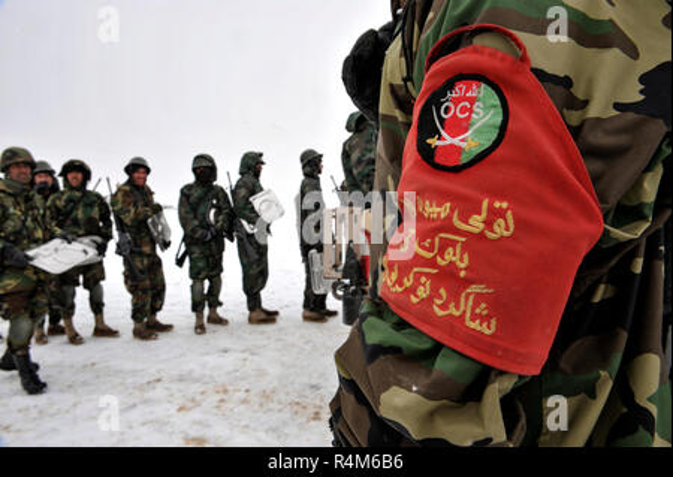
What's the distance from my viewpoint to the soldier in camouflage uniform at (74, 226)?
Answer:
~4.11 meters
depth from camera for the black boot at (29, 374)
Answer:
~3.11 meters
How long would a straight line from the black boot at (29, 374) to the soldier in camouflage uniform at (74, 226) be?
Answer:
~1.51 meters
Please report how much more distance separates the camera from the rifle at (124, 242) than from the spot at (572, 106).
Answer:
~3.02 meters
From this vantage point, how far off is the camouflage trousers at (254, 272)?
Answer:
~4.57 meters
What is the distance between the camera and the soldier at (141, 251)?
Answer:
~4.21 meters
